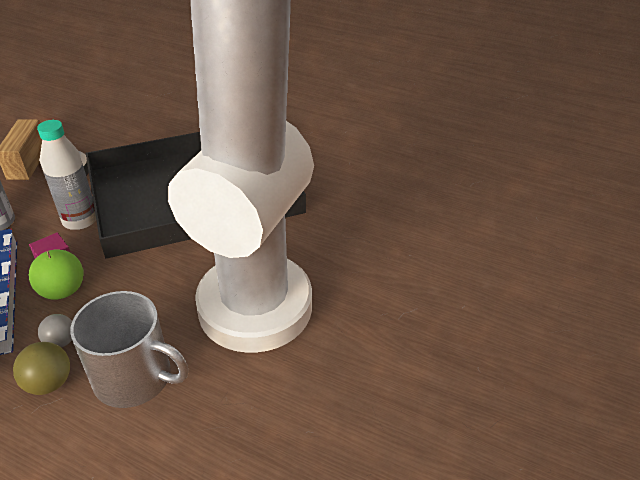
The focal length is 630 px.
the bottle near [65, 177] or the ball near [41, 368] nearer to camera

the ball

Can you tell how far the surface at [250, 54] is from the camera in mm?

509 millimetres

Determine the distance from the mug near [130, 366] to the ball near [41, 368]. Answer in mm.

101 millimetres

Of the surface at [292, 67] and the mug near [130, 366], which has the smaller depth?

the mug near [130, 366]

